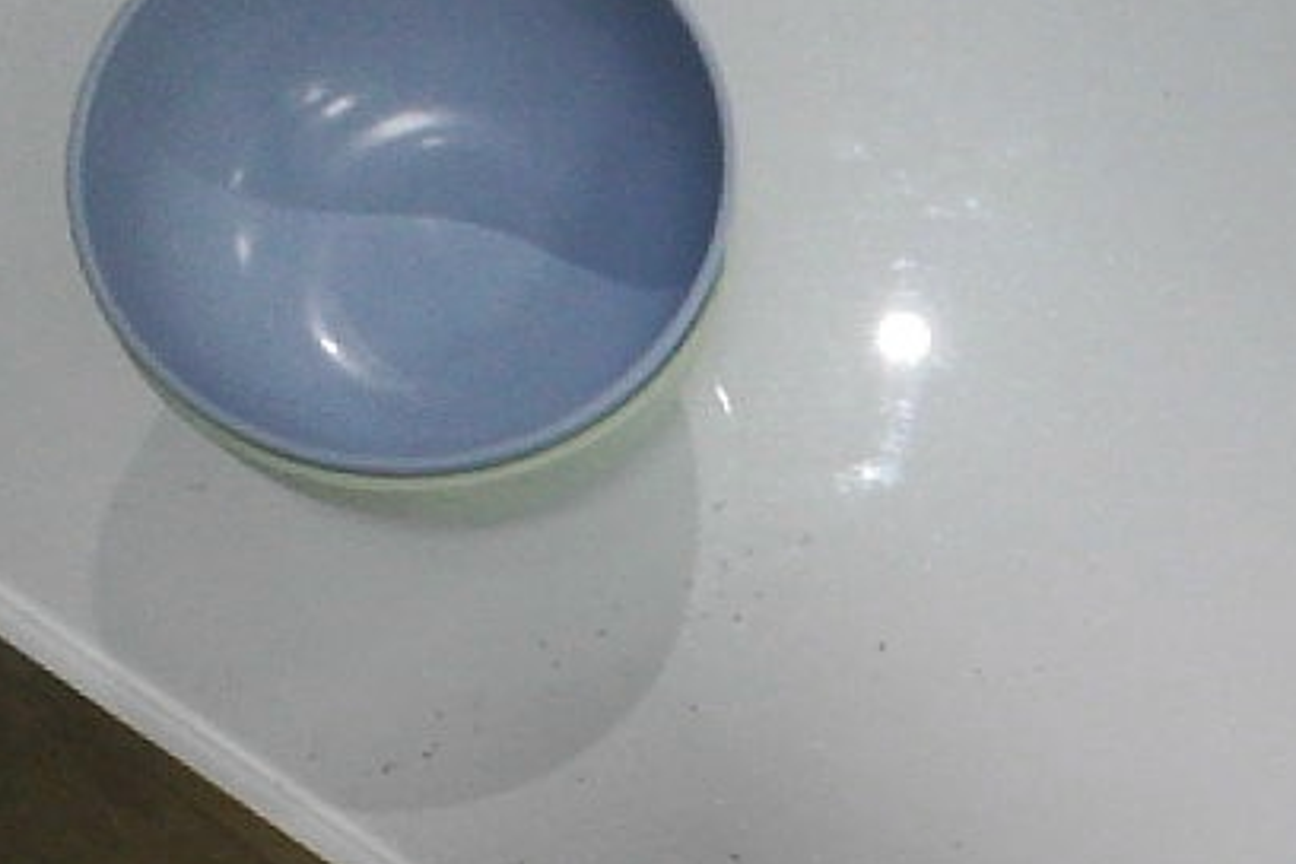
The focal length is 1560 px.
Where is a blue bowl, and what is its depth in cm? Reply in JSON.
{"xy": [401, 185], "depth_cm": 37.8}
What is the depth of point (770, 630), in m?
0.368
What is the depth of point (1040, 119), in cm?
42.6
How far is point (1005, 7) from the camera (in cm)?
44.0
